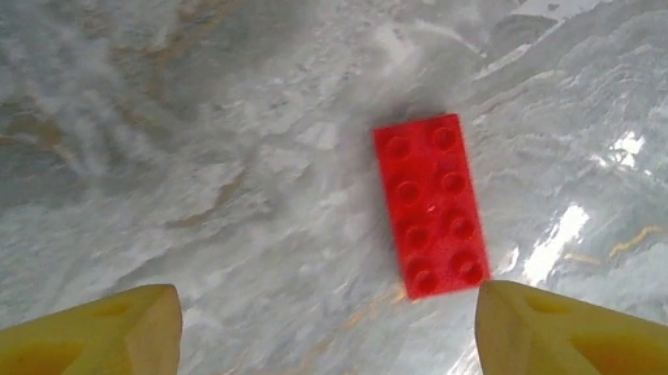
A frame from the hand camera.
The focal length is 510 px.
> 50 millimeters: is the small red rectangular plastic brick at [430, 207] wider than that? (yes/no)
no
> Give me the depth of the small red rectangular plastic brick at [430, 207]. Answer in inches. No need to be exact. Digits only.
7
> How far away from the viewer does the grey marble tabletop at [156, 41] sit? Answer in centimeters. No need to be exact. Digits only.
21
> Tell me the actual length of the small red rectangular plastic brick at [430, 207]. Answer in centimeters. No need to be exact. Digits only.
6
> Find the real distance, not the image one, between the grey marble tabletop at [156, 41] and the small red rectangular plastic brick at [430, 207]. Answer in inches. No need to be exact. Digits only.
5
